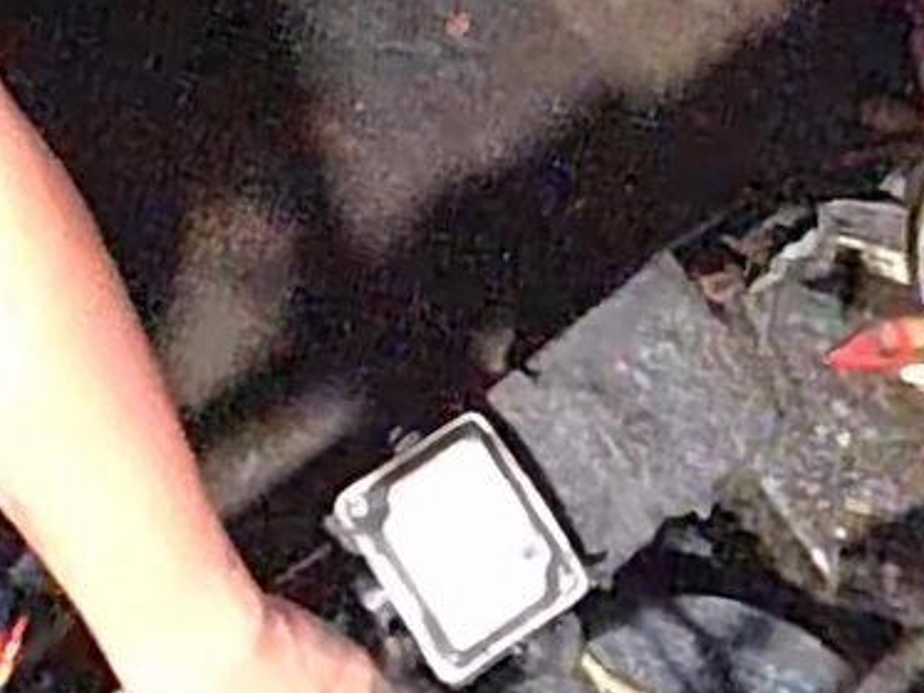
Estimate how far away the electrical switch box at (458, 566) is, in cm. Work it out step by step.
Edge pixels: (391, 458), (521, 645)
Real size ~ 9.2 cm
Size in the image = sqrt((521 - 391)**2 + (645 - 458)**2) = 228 px
Focal length ~ 1470 px
Distance = focal length * real size / size in the image = 1470 * 9.2 / 228 = 59.3 cm
